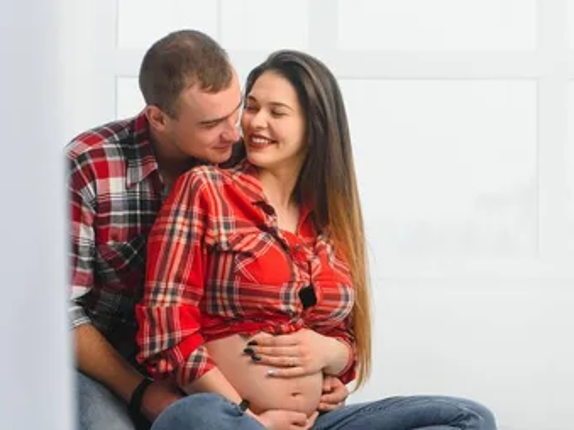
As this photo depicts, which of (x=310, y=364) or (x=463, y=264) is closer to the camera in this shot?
(x=310, y=364)

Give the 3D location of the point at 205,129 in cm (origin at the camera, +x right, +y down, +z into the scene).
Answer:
(-12, -12, 175)

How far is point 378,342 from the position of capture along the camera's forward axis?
2584 millimetres

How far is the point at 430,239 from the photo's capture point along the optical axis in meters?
2.84

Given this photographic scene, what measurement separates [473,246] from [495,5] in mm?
567

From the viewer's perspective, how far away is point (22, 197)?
648 mm

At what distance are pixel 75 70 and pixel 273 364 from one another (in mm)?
1072

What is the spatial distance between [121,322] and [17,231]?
47.6 inches

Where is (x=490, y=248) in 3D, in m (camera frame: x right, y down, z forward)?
(0.47, 0.08, 2.85)

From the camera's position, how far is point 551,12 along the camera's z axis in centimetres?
282

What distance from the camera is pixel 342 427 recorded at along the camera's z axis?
182 centimetres

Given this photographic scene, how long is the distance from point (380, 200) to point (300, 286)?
3.63 feet

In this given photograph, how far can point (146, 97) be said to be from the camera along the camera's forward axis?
1787mm

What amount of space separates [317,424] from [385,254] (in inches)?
38.1

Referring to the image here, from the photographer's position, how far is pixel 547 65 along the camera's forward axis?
9.31ft

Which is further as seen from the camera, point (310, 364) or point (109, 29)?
point (109, 29)

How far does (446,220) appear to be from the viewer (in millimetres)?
2845

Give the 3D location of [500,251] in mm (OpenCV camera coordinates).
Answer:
(495, 84, 2848)

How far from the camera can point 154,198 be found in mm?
1823

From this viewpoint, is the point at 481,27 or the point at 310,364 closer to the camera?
the point at 310,364

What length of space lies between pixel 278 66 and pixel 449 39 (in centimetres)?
113
